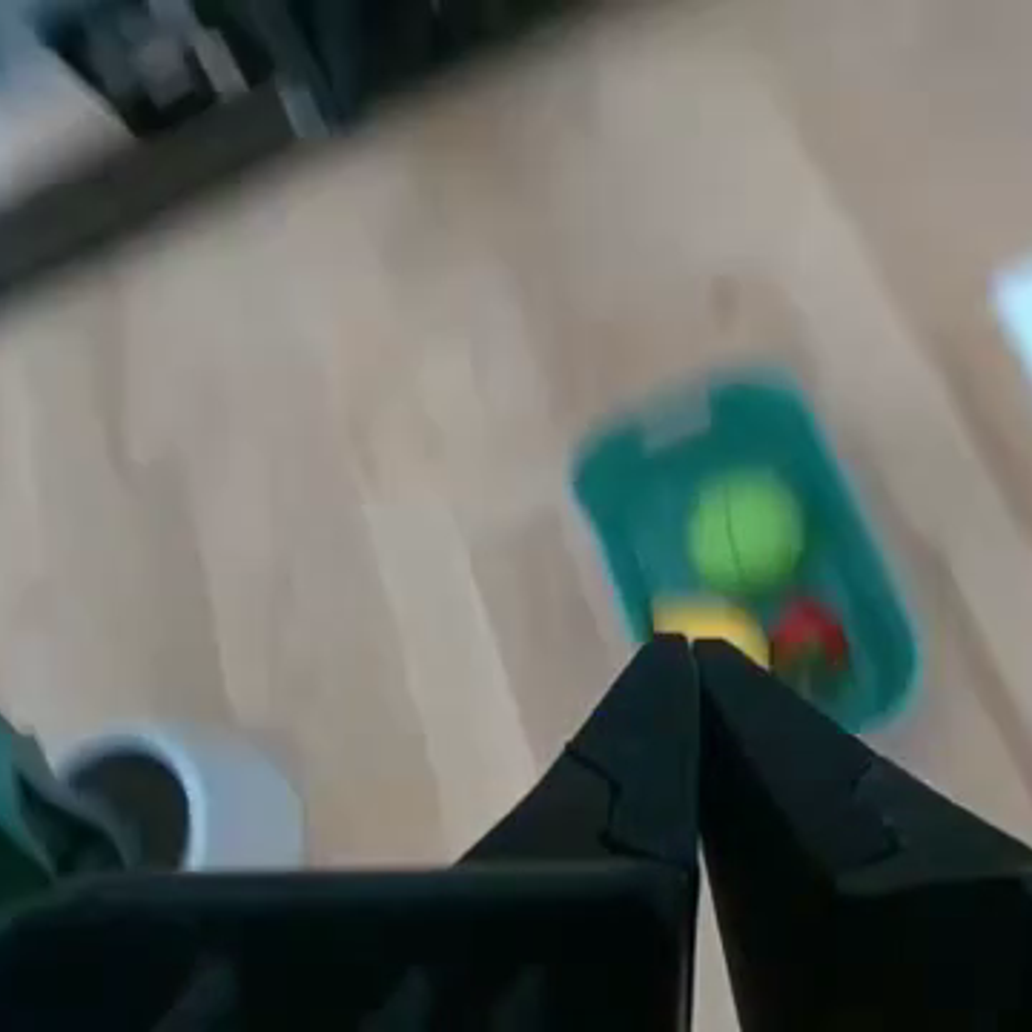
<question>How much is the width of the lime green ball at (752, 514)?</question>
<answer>Approximately 1.9in</answer>
